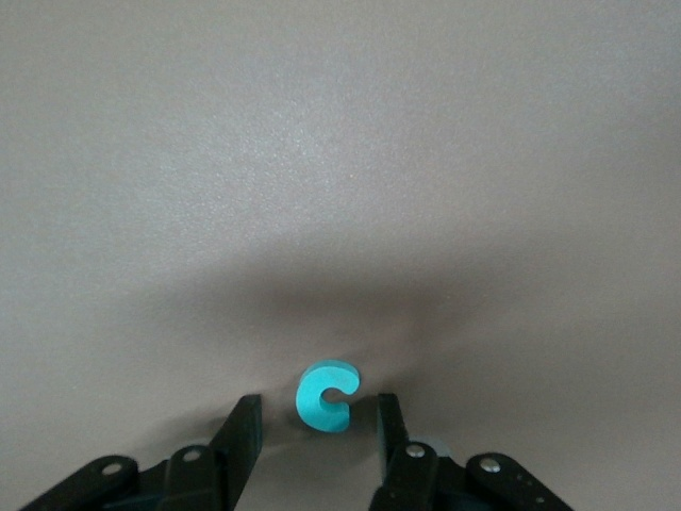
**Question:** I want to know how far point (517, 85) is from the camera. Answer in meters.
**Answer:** 0.154

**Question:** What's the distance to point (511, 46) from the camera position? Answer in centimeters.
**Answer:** 15.3

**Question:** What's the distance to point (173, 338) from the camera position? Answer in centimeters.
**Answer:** 15.2

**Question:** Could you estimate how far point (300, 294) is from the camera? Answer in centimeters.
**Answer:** 15.3

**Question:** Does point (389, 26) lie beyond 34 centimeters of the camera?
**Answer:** no

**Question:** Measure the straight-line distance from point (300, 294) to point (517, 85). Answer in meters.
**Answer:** 0.113

